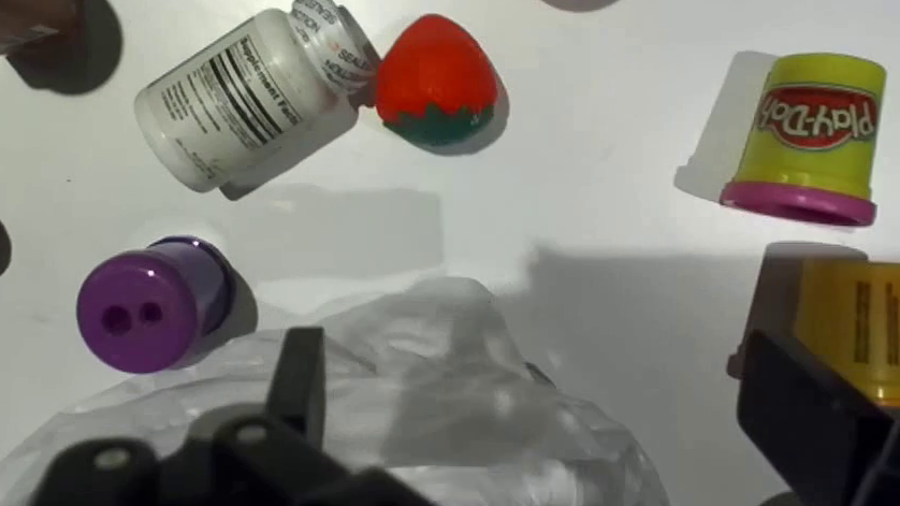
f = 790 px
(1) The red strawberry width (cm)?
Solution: about 4 centimeters
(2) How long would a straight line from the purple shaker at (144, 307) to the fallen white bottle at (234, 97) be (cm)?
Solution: about 8 centimeters
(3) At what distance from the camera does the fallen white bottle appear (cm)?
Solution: about 28 centimeters
